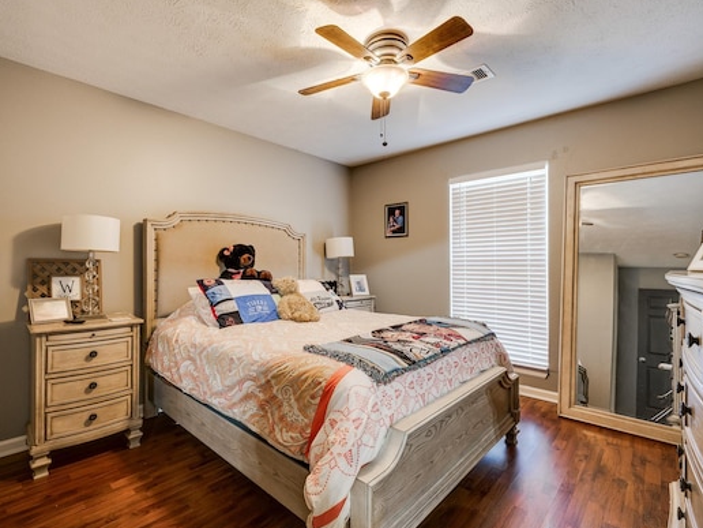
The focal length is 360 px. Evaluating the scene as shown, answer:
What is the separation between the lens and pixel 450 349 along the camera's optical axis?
6.47 feet

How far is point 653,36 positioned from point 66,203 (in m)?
3.86

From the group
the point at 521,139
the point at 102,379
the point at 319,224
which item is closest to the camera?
the point at 102,379

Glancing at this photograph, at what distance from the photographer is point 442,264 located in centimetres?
405

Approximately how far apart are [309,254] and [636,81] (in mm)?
3234

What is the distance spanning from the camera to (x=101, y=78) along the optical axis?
7.96 ft

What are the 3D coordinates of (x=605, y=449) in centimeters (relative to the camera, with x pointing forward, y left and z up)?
(255, -171, -125)

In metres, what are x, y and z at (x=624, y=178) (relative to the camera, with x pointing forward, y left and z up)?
(2.89, -2.08, 0.66)

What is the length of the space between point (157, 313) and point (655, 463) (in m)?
3.60

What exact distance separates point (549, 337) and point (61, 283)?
3.98 metres

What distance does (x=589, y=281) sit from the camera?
10.0 feet

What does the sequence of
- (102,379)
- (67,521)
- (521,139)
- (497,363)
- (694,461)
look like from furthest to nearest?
1. (521,139)
2. (497,363)
3. (102,379)
4. (67,521)
5. (694,461)

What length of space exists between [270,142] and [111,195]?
5.67ft

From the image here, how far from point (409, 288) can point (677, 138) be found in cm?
259

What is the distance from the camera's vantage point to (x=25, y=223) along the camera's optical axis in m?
2.23

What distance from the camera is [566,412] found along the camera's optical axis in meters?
3.06

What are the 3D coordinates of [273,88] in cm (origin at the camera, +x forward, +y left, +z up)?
(265, 60, 133)

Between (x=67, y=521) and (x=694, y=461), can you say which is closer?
(x=694, y=461)

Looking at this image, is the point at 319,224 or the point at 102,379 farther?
the point at 319,224

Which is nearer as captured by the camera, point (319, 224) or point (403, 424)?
point (403, 424)

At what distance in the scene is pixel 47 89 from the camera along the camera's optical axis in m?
2.31

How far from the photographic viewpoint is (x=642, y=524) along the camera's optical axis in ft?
5.94

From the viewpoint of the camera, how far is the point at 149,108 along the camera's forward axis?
112 inches
